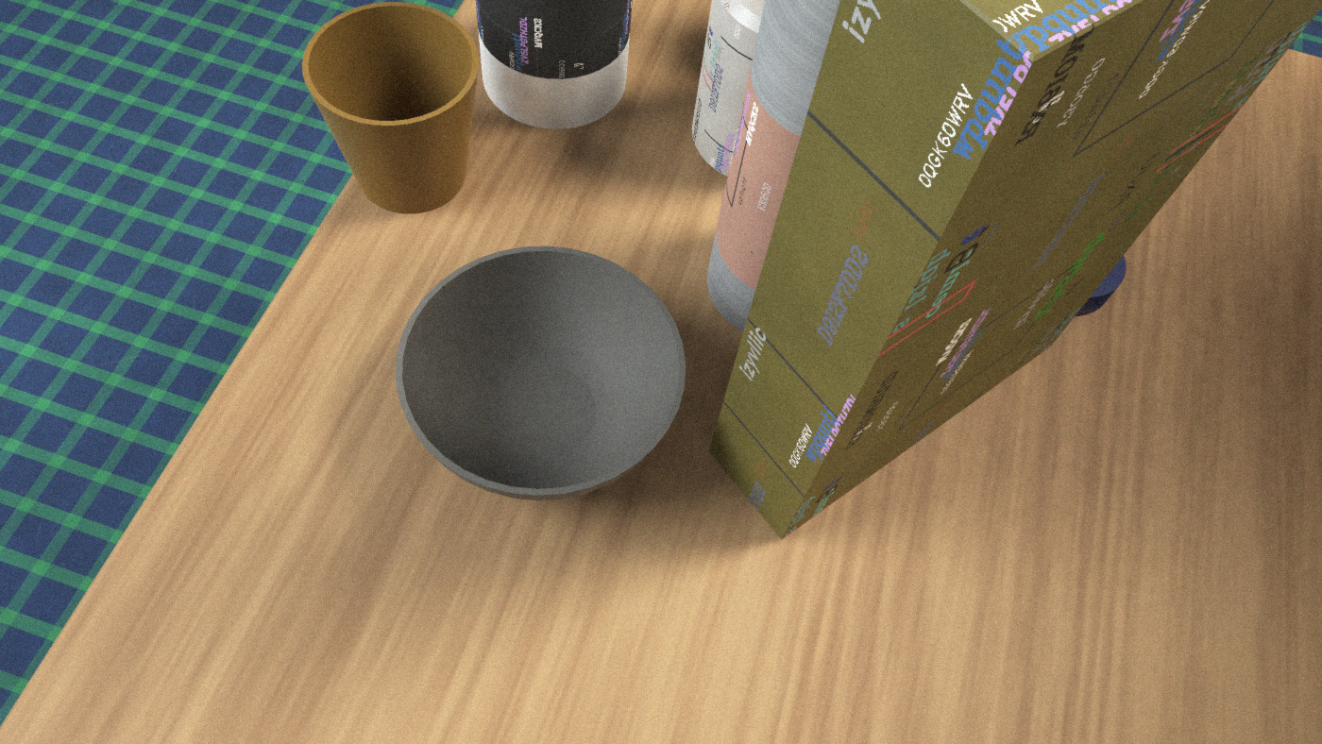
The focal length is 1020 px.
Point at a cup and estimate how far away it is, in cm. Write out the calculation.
Position in the image: (396, 84)
Endpoints: (335, 139), (478, 64)
Size in pixels = sqrt((478 - 335)^2 + (139 - 64)^2) = 161 px
Real size: about 8.1 cm
Depth = focal length * real size / size in pixels = 1020 * 8.1 / 161 = 51.3 cm
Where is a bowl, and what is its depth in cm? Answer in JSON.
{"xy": [540, 372], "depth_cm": 51.9}
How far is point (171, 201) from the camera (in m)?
1.352
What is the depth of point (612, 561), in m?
0.476
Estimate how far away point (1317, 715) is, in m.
0.468
